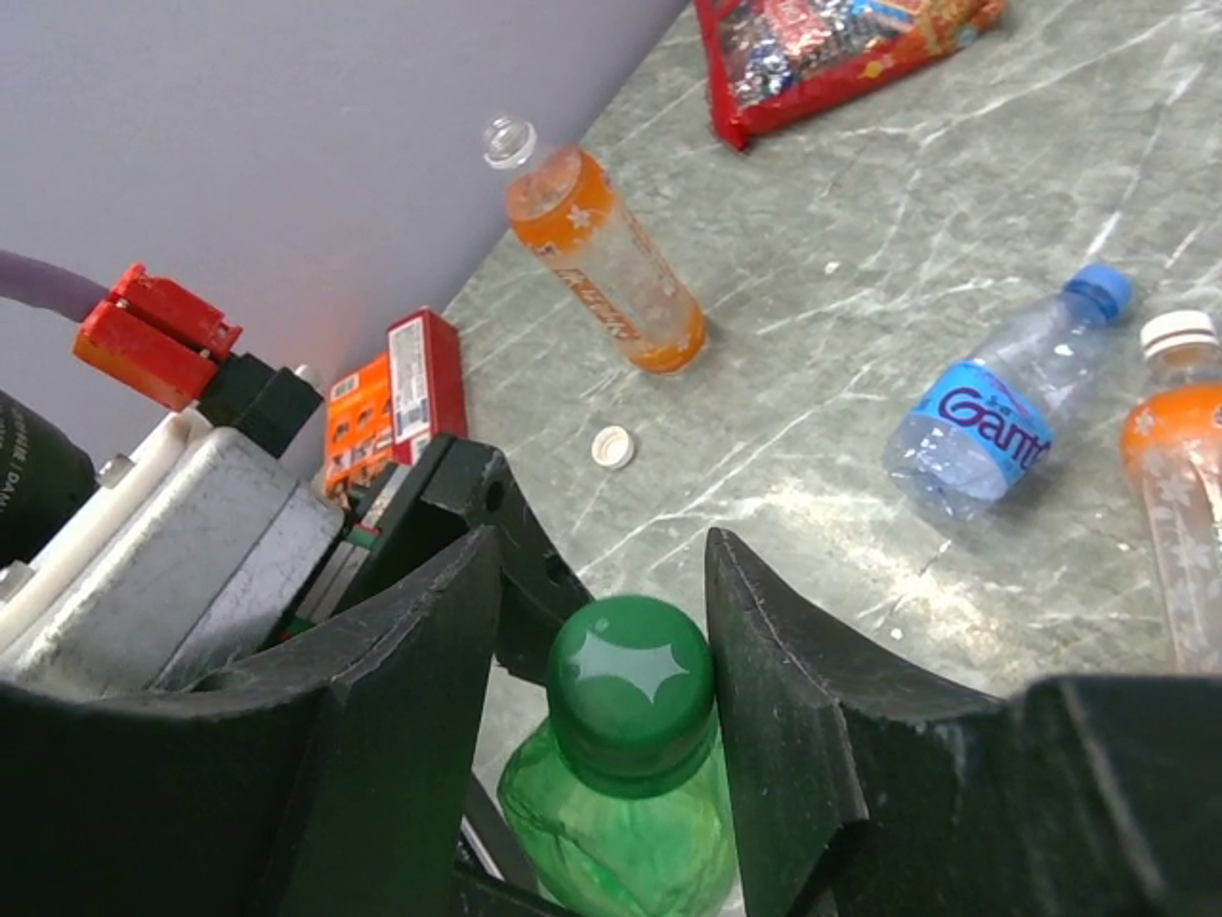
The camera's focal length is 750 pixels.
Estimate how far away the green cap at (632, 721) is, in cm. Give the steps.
True span ≈ 3.5 cm
Edges: (632, 597), (632, 797)
Span in pixels = 797 - 597 = 200 px
Depth = focal length × true span / span in pixels = 750 × 3.5 / 200 = 13.1 cm
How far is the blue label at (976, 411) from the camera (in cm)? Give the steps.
True span ≈ 6.4 cm
Edges: (938, 382), (1040, 460)
Span in pixels = √((1040 - 938)² + (460 - 382)²) = 128 px
Depth = focal length × true span / span in pixels = 750 × 6.4 / 128 = 37.5 cm
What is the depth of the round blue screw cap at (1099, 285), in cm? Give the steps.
True span ≈ 3.2 cm
Edges: (1080, 270), (1128, 307)
Span in pixels = √((1128 - 1080)² + (307 - 270)²) = 61 px
Depth = focal length × true span / span in pixels = 750 × 3.2 / 61 = 39.3 cm
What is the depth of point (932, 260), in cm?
49.4
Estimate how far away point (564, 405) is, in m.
0.60
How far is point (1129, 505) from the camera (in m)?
0.39
